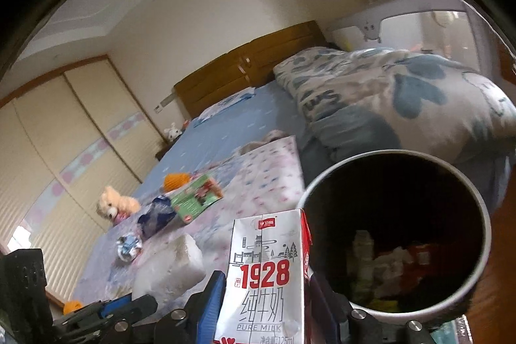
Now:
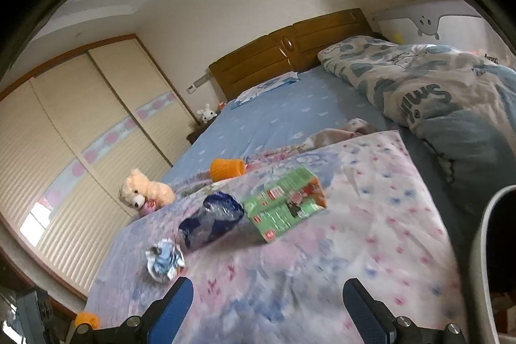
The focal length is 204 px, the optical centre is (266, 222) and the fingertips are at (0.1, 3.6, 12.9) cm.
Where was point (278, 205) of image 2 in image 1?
[188, 198]
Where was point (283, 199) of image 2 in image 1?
[192, 194]
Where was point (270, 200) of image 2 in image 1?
[184, 195]
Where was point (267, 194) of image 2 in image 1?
[184, 192]
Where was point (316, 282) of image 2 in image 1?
[203, 239]
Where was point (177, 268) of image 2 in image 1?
[137, 249]
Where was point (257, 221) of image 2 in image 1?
[177, 209]
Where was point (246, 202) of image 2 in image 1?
[172, 198]
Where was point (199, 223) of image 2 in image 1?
[149, 217]
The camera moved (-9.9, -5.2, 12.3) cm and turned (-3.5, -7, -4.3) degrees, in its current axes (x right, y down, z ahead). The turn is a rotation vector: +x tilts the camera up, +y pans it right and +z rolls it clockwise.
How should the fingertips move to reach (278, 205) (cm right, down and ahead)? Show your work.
Same point in image 1: (188, 198)
Lens distortion: too large to triangulate
Depth by eye ~ 21.2 cm
Right of the camera = (x - centre x) * depth / focal length = (278 - 266) * 21.2 / 204 = 1.2 cm
Down from the camera = (y - centre y) * depth / focal length = (205 - 222) * 21.2 / 204 = -1.8 cm
Offset = (right, down, depth) - fingertips = (1.2, -1.8, 21.2) - (0.1, 3.6, 12.9) = (1.1, -5.4, 8.3) cm
Would closing now pinch that exact spot? no
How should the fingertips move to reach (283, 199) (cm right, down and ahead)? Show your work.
Same point in image 1: (192, 194)
Lens distortion: too large to triangulate
Depth by eye ~ 20.9 cm
Right of the camera = (x - centre x) * depth / focal length = (283 - 266) * 20.9 / 204 = 1.7 cm
Down from the camera = (y - centre y) * depth / focal length = (199 - 222) * 20.9 / 204 = -2.4 cm
Offset = (right, down, depth) - fingertips = (1.7, -2.4, 20.9) - (0.1, 3.6, 12.9) = (1.6, -6.0, 8.0) cm
Would closing now pinch that exact spot? no
